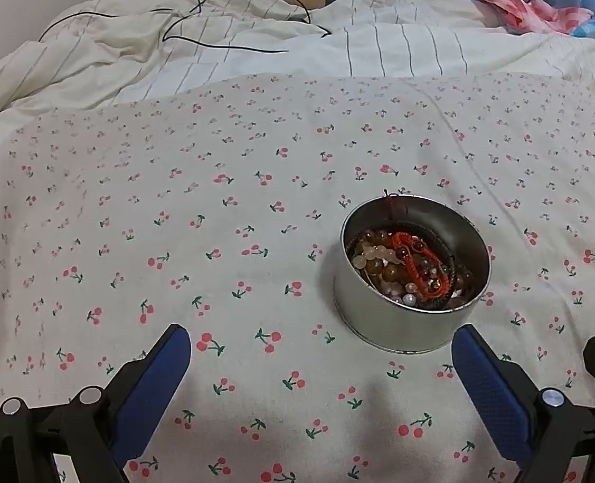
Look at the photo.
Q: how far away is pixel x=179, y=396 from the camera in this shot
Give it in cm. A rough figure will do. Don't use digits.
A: Seventeen centimetres.
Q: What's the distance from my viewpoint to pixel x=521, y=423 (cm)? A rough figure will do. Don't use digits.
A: Six centimetres.
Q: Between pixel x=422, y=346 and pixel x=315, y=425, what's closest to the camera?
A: Pixel x=315, y=425.
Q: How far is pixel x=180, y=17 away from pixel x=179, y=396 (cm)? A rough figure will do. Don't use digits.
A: Seventy-five centimetres.
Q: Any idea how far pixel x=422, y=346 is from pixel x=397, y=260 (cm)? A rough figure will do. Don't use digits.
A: Six centimetres.
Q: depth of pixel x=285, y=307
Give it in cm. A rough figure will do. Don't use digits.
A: Twenty-one centimetres.
